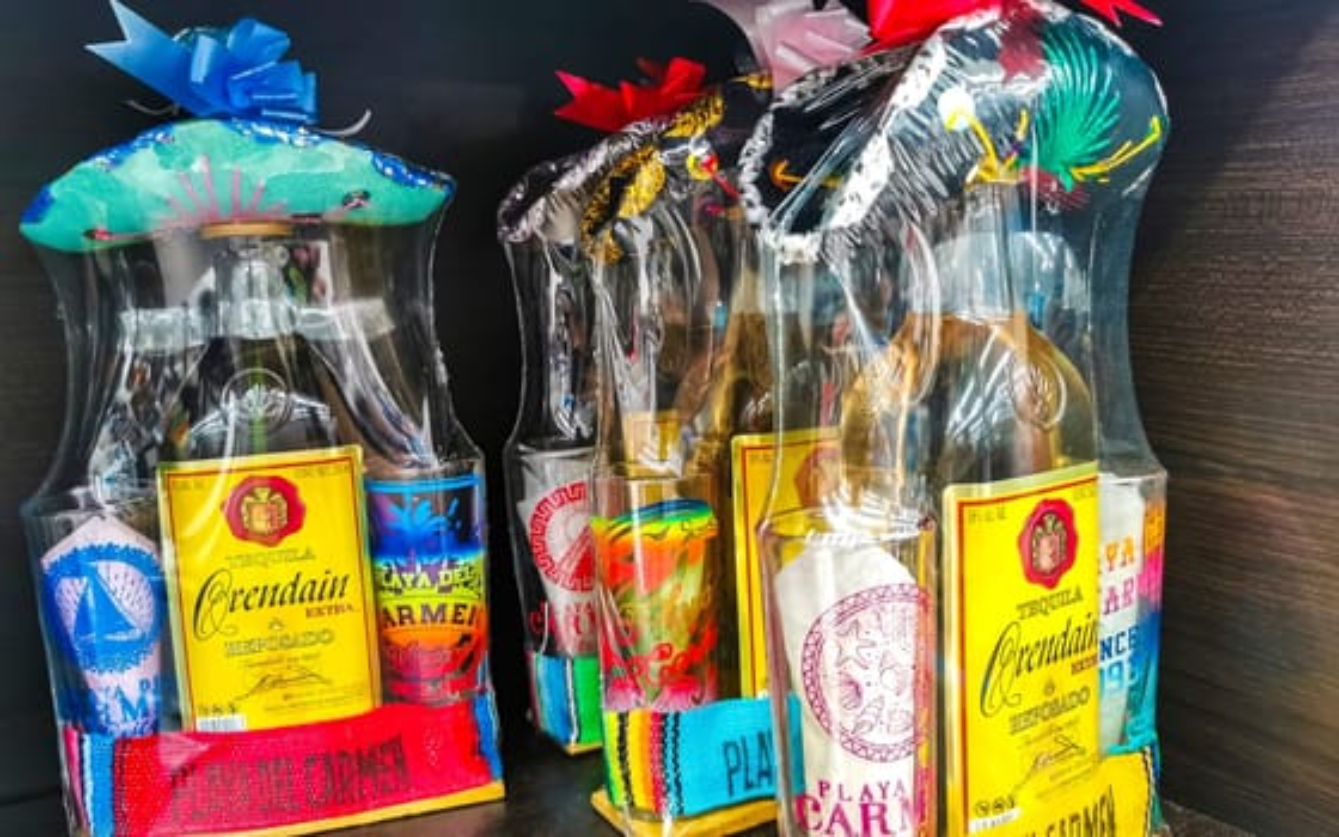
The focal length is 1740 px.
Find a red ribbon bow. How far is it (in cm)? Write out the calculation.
Position in the image: (632, 96)
Endpoints: (555, 113), (706, 75)
Span in the image = sqrt((706 - 555)**2 + (113 - 75)**2) = 156 px
True span ~ 6.9 cm
Depth = focal length * true span / span in the image = 1740 * 6.9 / 156 = 77.0 cm
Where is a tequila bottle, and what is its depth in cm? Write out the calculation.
Position in the image: (264, 505)
Endpoints: (245, 223), (278, 725)
Span in the image = sqrt((278 - 245)**2 + (725 - 223)**2) = 503 px
True span ~ 20.7 cm
Depth = focal length * true span / span in the image = 1740 * 20.7 / 503 = 71.6 cm
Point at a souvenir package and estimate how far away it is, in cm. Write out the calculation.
Position in the image: (555, 431)
Endpoints: (560, 742), (565, 159)
Span in the image = sqrt((565 - 560)**2 + (742 - 159)**2) = 583 px
True span ~ 26.5 cm
Depth = focal length * true span / span in the image = 1740 * 26.5 / 583 = 79.1 cm
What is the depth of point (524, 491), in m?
0.789
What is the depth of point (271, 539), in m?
0.710
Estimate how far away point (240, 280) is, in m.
0.738
